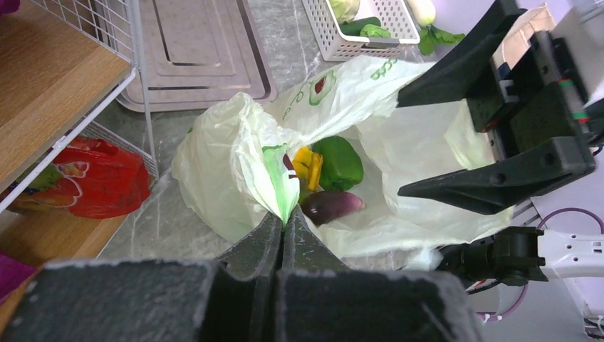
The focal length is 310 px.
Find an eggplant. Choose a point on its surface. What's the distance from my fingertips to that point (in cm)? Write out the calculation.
Where the fingertips would meet: at (288, 209), depth ~ 14.9 cm
Eggplant: at (327, 206), depth ~ 40.8 cm
Ahead = object depth - fingertip depth = 40.8 - 14.9 = 25.9 cm
Right of the fingertips ~ 4.2 cm
Down from the fingertips ~ 2.7 cm
Total distance = sqrt(ahead**2 + right**2 + down**2) = sqrt(25.9**2 + 4.2**2 + 2.7**2) = 26.4 cm
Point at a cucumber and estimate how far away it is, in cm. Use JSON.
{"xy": [351, 28], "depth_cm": 62.8}
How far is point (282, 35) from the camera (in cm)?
61.7
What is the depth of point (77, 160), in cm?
28.5
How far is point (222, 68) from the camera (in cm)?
53.1
